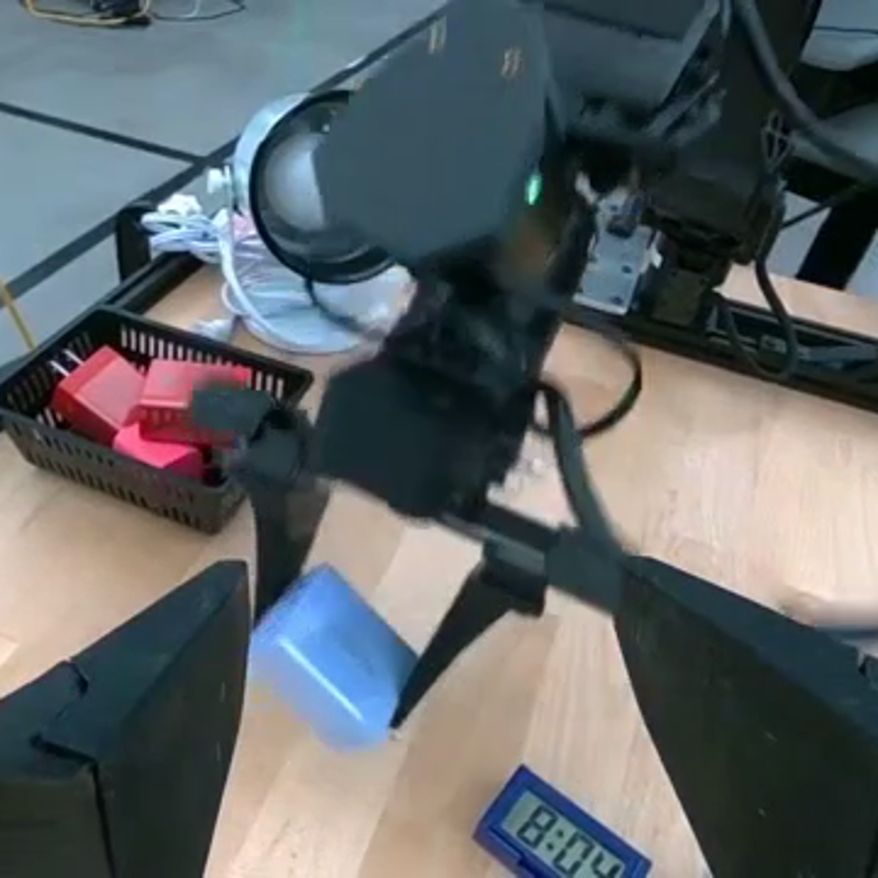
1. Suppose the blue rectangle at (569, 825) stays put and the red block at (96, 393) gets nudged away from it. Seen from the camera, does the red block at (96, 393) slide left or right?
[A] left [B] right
A
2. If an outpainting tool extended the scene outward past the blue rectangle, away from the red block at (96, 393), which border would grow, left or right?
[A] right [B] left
A
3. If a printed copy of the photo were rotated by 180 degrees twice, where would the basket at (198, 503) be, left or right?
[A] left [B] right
A
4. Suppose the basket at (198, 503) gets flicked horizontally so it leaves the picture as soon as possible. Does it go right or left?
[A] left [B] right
A
